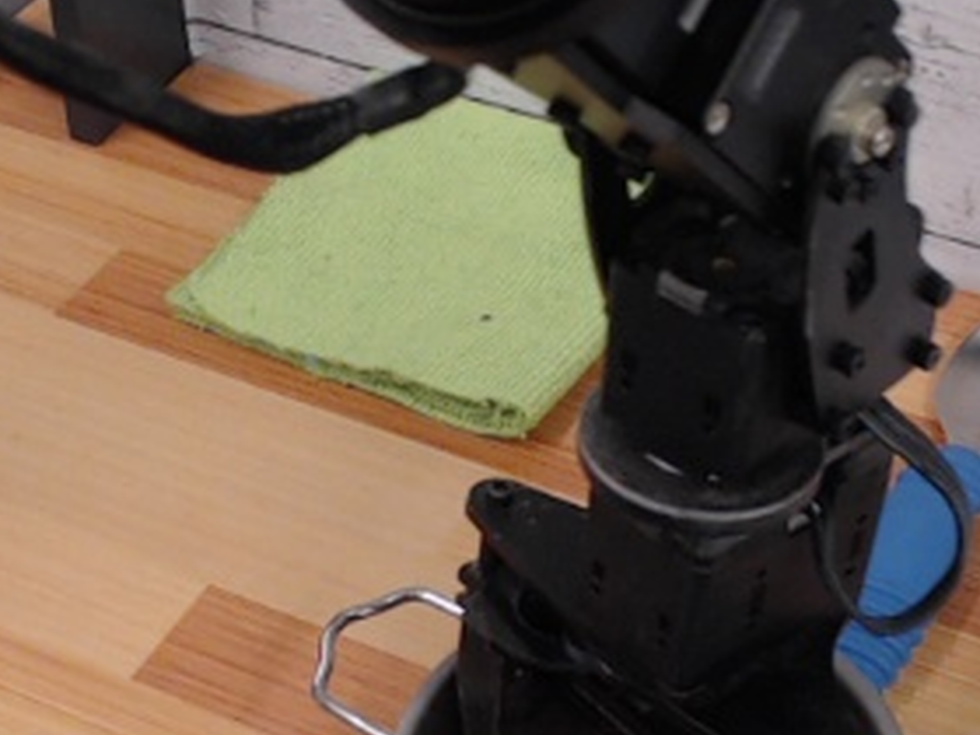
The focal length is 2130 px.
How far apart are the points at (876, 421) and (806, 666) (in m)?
0.046
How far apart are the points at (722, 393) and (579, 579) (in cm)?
5.8
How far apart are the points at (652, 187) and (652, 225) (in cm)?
1.3
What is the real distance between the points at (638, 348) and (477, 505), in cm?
7.7
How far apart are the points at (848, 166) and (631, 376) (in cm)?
5.6
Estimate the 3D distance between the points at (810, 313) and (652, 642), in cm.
7.4
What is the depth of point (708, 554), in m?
0.335
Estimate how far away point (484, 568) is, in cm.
40.5
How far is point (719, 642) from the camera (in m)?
0.352
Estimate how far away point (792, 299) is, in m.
0.313
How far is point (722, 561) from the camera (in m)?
0.339
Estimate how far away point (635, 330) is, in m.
0.324
